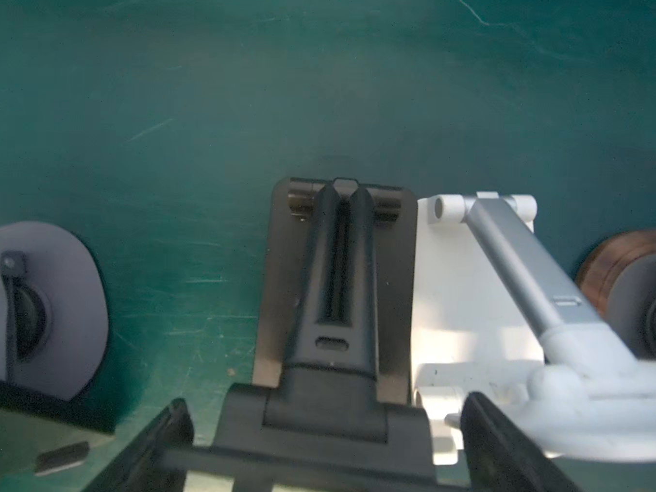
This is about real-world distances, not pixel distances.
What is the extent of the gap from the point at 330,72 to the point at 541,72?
0.385ft

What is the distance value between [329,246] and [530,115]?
14.3 centimetres

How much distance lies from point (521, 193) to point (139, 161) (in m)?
0.20

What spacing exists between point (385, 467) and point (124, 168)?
162 mm

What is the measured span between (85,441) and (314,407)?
0.387ft

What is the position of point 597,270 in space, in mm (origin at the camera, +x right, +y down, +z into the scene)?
(138, 12, 173)

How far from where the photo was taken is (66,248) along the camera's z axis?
6.00 inches

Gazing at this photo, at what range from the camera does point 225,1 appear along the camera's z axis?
167mm

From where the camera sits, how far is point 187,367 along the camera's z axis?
0.509 feet

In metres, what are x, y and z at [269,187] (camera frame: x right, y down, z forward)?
(-0.029, -0.028, 0.163)

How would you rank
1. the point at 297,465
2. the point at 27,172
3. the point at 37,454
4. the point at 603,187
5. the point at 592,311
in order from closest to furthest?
the point at 297,465, the point at 592,311, the point at 37,454, the point at 27,172, the point at 603,187

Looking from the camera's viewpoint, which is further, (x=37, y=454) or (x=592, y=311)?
(x=37, y=454)

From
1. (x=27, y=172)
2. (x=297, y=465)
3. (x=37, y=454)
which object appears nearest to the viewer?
(x=297, y=465)

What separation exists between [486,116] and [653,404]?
0.14m

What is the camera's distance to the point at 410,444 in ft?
0.25

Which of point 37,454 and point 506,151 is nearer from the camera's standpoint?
point 37,454

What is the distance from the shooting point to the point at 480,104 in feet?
0.57

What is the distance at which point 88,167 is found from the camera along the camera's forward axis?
156mm

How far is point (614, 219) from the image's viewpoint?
17.8cm

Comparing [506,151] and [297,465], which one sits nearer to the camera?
[297,465]

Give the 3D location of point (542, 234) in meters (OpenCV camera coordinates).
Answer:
(0.112, -0.006, 0.175)

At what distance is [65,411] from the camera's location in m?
0.12

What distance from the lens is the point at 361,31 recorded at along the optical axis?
172 millimetres
